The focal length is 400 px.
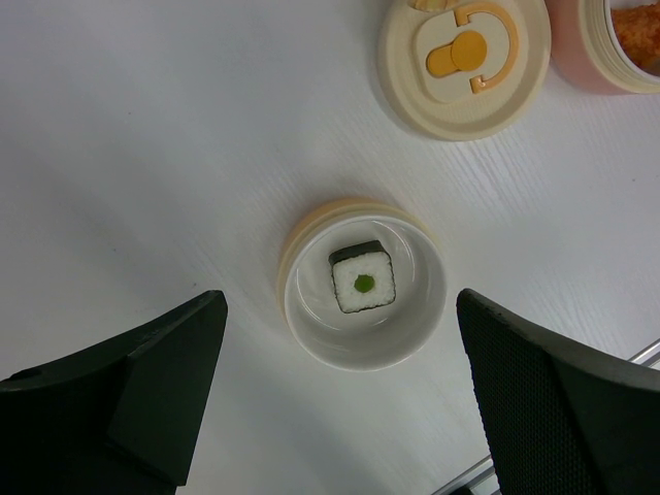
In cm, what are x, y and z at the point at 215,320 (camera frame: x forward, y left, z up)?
(13.8, 4.1, -2.5)

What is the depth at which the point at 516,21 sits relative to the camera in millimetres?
265

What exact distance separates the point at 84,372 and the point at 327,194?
9.09 inches

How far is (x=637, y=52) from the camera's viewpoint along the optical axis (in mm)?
258

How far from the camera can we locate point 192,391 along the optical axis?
0.118 meters

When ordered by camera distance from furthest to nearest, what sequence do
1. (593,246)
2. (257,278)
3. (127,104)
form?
(593,246) > (257,278) > (127,104)

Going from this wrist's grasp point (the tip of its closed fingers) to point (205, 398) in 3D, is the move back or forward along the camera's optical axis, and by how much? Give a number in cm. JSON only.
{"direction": "back", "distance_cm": 1.9}

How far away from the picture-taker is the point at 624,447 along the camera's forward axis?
0.061 meters

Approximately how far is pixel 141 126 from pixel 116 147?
0.023 m

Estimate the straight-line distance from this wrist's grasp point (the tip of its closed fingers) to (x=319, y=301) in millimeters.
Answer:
153

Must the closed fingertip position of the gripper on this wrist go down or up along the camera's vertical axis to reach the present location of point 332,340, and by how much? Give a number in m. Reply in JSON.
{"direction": "down", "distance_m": 0.047}

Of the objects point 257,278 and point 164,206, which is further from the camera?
point 257,278

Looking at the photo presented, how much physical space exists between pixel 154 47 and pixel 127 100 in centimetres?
3.7

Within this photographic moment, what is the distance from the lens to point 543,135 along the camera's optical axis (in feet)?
0.998

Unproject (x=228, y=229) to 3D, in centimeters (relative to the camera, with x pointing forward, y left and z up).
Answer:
(28.9, 7.7, 1.3)

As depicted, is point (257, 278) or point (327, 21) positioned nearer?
point (327, 21)

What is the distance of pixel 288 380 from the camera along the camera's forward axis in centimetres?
33.0

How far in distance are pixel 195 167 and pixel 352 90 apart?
0.120 meters

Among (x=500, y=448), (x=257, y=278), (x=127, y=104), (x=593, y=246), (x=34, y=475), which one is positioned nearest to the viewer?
(x=34, y=475)

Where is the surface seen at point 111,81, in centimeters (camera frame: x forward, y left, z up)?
(25.4, 14.2, 10.6)

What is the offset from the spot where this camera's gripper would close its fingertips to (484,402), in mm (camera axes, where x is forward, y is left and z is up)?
(-27, -45, -28)

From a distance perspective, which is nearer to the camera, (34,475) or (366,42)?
(34,475)

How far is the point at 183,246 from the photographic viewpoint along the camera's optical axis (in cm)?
28.8

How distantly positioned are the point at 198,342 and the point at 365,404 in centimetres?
25.7

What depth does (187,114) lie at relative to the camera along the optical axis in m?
0.265

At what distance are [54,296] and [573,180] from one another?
40.2 centimetres

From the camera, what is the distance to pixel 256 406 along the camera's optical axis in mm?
332
